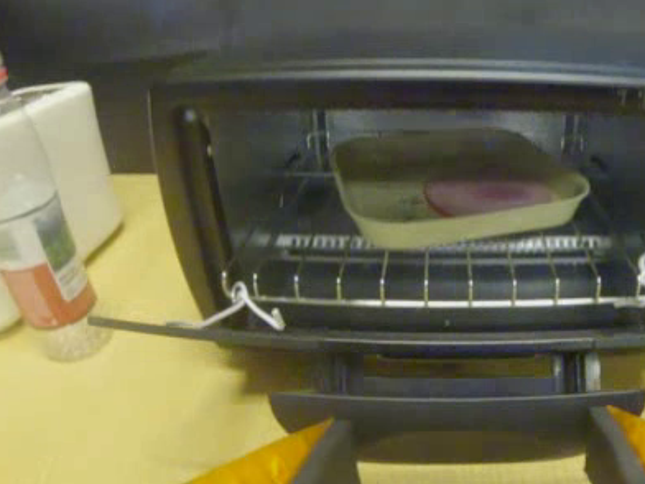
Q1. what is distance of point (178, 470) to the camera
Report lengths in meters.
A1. 0.275 meters

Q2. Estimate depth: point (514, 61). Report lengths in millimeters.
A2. 211 millimeters

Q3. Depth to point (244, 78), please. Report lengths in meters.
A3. 0.229 meters

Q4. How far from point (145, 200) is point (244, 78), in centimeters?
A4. 43.7 centimeters

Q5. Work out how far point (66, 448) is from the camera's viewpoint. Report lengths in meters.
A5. 0.290 meters

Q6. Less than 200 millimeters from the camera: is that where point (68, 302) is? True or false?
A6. false

